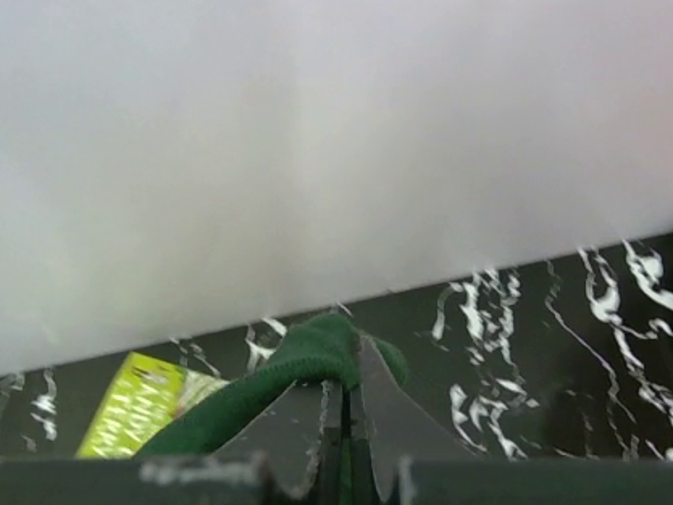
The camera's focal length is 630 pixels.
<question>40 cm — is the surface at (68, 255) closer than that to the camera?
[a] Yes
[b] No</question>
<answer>[a] Yes</answer>
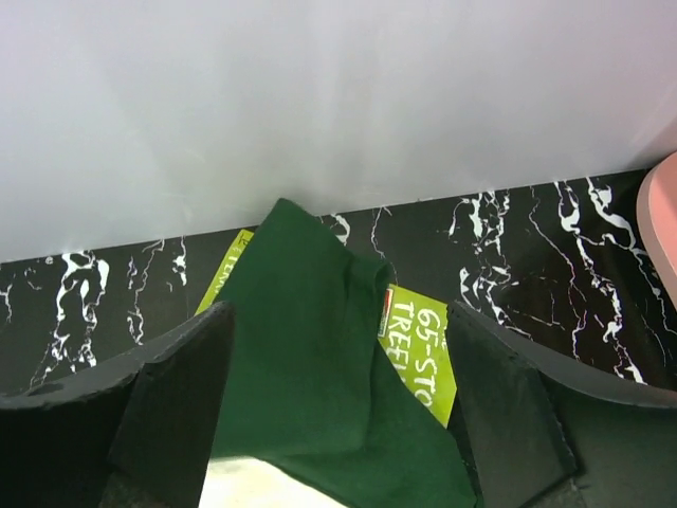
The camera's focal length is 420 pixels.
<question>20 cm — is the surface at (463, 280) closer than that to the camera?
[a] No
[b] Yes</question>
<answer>[a] No</answer>
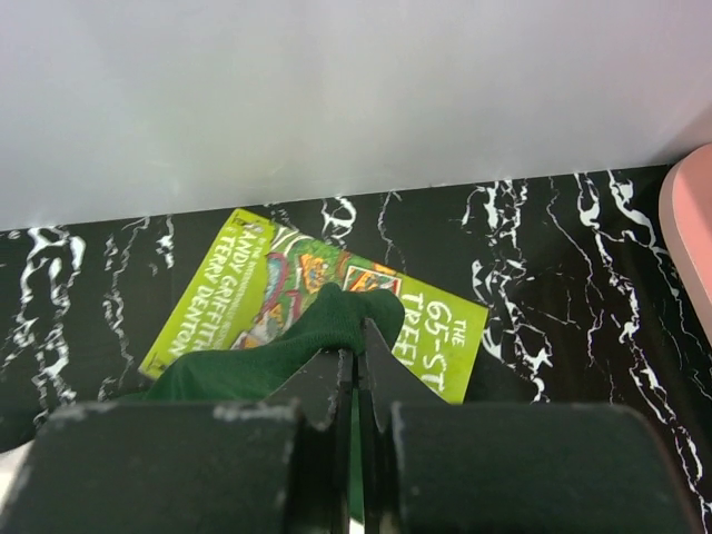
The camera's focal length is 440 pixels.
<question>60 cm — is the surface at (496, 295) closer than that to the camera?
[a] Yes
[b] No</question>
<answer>[a] Yes</answer>
